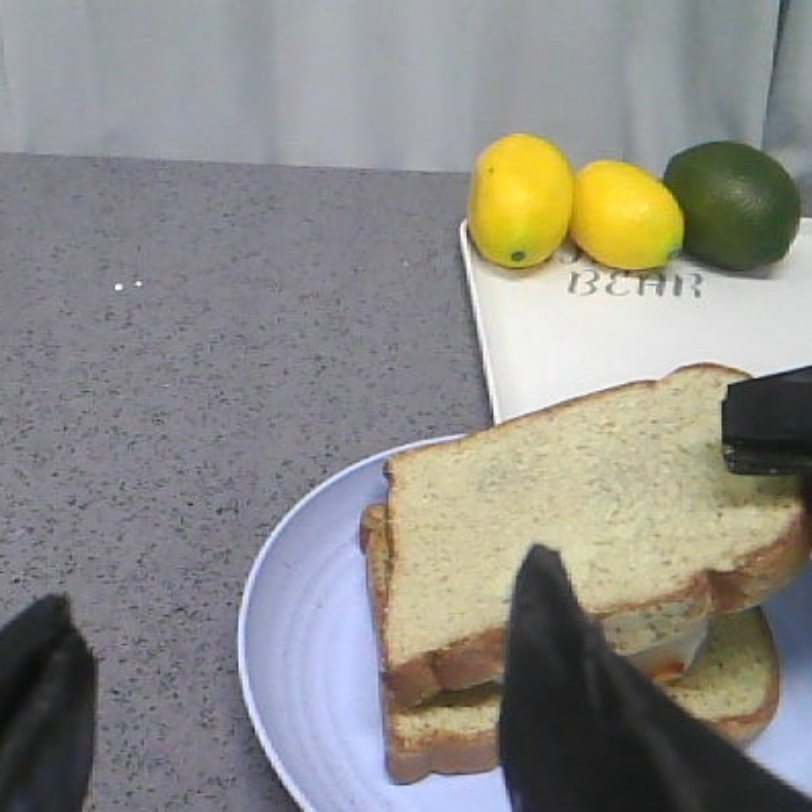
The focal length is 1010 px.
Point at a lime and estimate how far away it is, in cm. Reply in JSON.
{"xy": [730, 200], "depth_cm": 58.2}
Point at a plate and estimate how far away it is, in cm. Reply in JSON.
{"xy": [319, 660], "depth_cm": 36.9}
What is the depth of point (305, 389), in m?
0.512
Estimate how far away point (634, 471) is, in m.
0.341
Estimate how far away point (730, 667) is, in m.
0.352
